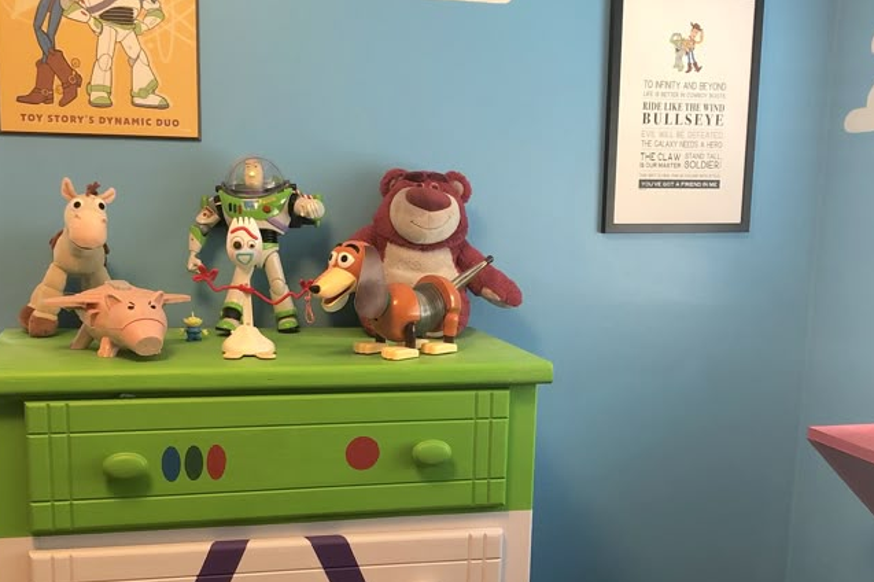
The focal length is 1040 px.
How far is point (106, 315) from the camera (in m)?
1.47
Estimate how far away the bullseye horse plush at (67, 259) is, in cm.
165.2
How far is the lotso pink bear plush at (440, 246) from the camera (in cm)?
177.8
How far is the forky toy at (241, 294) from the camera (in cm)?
163.4
